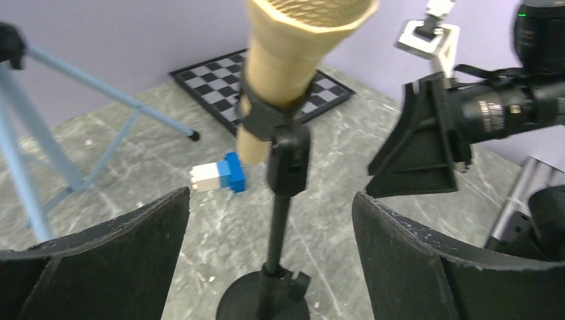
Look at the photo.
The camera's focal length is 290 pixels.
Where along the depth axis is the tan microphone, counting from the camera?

about 4 inches

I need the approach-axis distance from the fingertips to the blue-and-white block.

about 8 inches

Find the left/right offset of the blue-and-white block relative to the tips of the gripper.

left: 4 inches

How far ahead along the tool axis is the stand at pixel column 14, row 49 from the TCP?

about 6 inches

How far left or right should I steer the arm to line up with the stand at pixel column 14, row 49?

left: 9 inches

